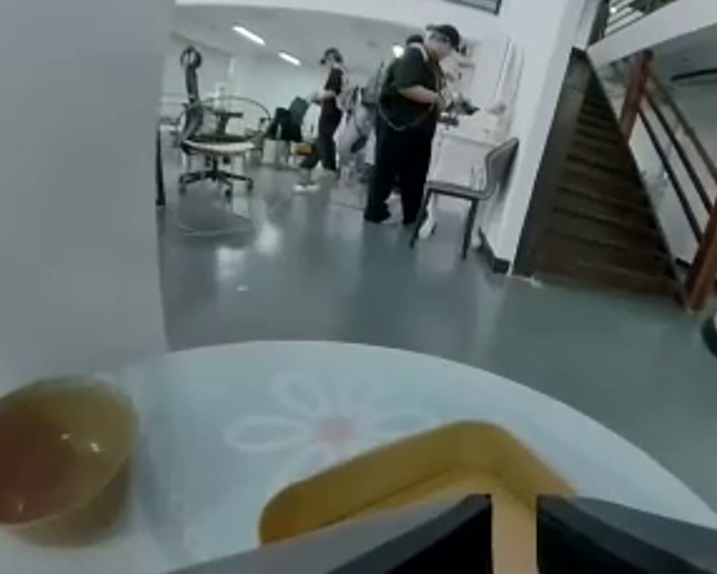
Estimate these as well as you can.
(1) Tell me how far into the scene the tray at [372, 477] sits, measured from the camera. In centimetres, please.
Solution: 22.5 centimetres
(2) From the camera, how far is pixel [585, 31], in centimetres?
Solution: 421.7 centimetres
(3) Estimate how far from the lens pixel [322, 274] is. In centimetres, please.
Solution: 194.2 centimetres
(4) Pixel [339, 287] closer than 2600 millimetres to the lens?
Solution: Yes
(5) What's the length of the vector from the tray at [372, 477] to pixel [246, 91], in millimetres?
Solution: 5851 millimetres
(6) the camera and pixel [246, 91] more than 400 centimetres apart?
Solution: Yes
